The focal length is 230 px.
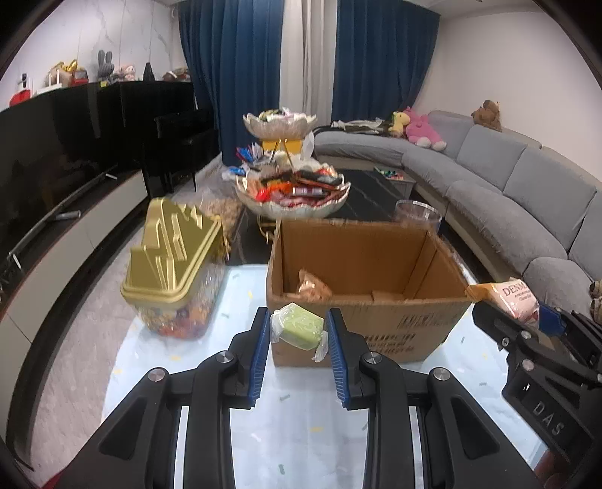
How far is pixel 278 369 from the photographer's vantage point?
296mm

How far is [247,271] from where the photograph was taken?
0.457 m

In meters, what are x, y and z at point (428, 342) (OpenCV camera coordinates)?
(0.172, 0.115, 0.254)

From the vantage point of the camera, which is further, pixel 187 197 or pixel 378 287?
pixel 187 197

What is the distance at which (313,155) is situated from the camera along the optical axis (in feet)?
6.358

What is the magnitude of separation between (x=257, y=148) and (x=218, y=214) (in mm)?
447

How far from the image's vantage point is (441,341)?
0.255 m

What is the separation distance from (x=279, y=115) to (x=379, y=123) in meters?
1.900

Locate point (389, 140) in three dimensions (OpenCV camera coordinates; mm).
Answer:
(821, -1039, 1791)

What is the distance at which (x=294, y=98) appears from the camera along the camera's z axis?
6.757 feet

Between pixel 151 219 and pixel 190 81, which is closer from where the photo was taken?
pixel 151 219

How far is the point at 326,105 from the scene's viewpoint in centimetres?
219.6

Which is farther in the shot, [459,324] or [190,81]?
[190,81]

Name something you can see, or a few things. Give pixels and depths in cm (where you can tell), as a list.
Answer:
- small green snack [300, 327]: 11.1 cm
- two-level snack bowl stand [292, 191]: 50.3 cm
- bench [302, 431]: 22.5 cm
- clear candy tub [177, 263]
- cardboard box [366, 297]

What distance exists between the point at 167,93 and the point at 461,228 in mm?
2616

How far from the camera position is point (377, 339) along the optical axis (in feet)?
0.798

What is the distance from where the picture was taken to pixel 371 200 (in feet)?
2.505

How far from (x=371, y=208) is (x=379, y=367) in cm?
69.9
